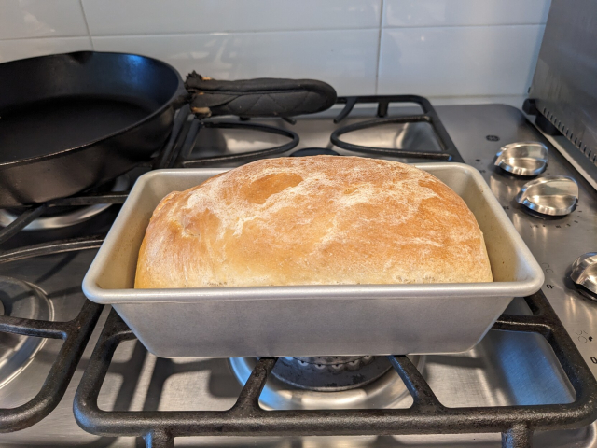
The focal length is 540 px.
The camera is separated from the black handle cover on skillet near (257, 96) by 18 inches.
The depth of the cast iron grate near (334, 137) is 19 inches.
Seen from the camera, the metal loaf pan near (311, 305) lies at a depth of 11 inches.
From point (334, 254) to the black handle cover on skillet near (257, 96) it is 8 inches.
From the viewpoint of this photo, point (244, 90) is 18 inches away.
